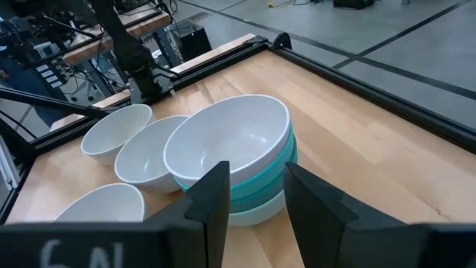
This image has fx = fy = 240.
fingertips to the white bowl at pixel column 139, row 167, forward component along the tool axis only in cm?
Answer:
Roughly 27.0 centimeters ahead of the tips.
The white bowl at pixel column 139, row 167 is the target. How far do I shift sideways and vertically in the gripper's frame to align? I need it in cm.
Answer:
The gripper should go 18.1 centimeters to the left and 14.4 centimeters down.
